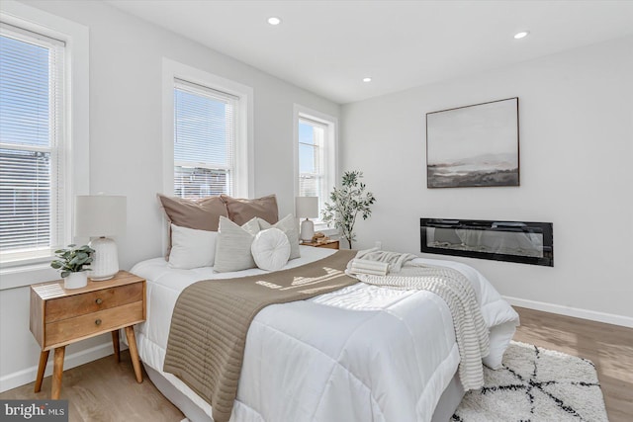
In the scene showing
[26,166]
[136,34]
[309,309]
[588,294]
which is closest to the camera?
[309,309]

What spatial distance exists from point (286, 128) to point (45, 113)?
91.5 inches

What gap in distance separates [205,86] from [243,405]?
2.83m

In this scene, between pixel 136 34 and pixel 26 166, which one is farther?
pixel 136 34

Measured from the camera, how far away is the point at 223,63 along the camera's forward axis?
319cm

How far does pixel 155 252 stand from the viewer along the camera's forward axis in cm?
268

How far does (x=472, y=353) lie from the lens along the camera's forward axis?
5.24 ft

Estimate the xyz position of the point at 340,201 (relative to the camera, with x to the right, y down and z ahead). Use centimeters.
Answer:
(36, -15, 468)

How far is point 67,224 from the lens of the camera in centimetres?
222

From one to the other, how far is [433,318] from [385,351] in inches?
17.2

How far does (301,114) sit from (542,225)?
314cm

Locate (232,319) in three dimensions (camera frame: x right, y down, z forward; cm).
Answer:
(-38, 50, 142)

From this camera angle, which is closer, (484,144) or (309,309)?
(309,309)

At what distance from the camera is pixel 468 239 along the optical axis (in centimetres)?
381

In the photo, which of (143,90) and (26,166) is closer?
(26,166)

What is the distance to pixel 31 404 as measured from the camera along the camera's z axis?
1.70 meters

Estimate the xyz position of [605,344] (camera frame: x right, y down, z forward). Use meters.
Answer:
(2.40, 1.11, 2.58)

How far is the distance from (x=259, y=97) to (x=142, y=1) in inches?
55.4

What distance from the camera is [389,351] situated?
44.3 inches

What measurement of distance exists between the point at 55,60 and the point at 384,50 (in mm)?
2758

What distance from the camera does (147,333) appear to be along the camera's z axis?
2021 mm

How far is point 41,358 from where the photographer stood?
1.90m

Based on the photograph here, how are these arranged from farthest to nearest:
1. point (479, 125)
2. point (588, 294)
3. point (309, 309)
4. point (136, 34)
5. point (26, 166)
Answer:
point (479, 125)
point (588, 294)
point (136, 34)
point (26, 166)
point (309, 309)
